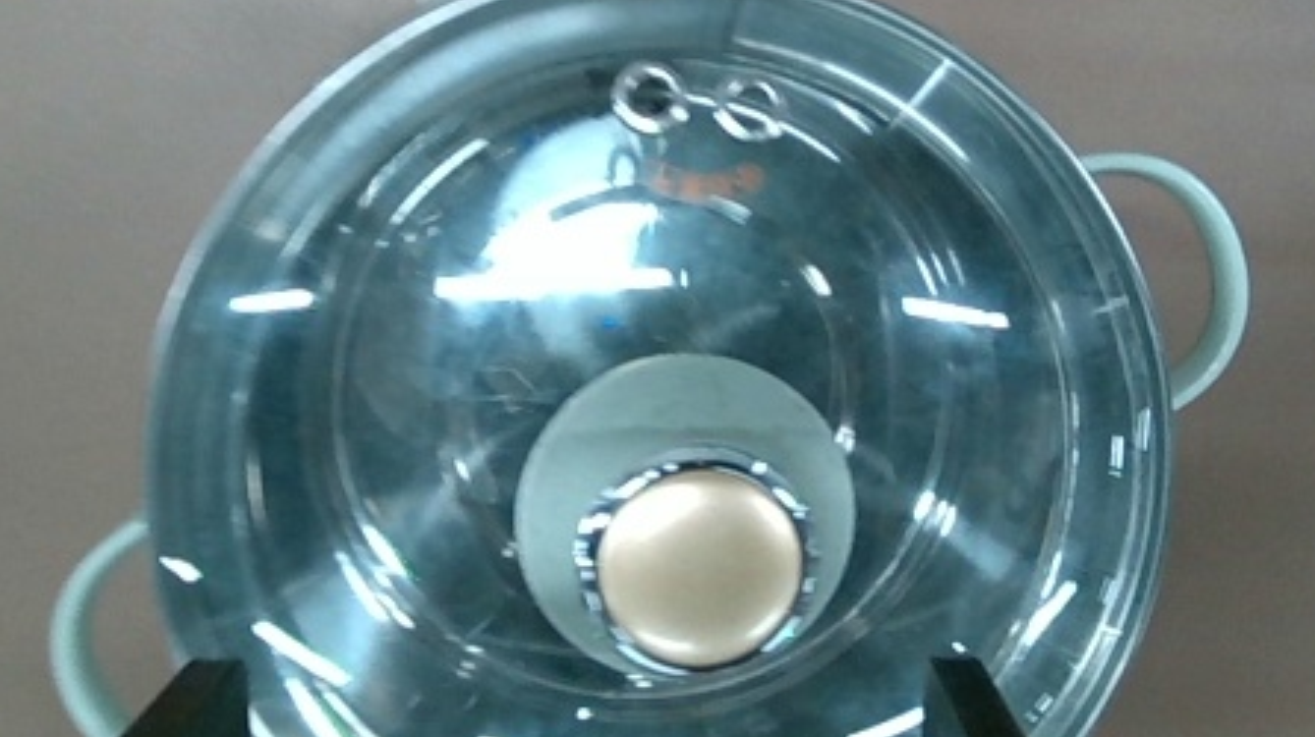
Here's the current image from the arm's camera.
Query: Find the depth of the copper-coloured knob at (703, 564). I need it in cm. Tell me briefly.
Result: The camera is separated from the copper-coloured knob at (703, 564) by 21.4 cm.
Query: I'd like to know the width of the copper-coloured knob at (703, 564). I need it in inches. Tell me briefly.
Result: The breadth of the copper-coloured knob at (703, 564) is about 1.5 in.
